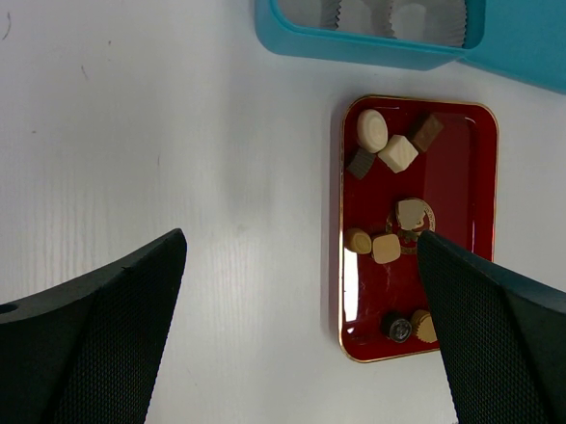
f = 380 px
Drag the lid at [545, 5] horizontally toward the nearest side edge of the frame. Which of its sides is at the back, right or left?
left
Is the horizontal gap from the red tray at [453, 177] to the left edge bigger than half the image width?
yes
